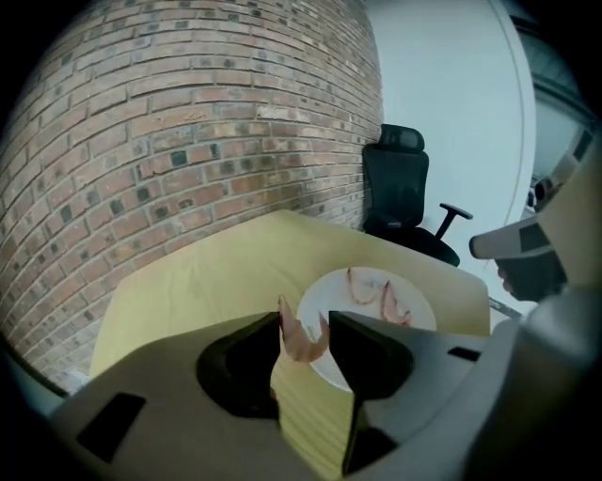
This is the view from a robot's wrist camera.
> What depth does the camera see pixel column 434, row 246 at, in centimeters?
69.3 centimeters
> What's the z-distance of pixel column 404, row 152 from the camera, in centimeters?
74.3 centimeters
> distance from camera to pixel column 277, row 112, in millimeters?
390 millimeters
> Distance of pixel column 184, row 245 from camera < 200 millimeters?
no
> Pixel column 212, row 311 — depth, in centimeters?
16.8 centimeters
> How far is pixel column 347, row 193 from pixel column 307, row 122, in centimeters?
47.0 centimeters
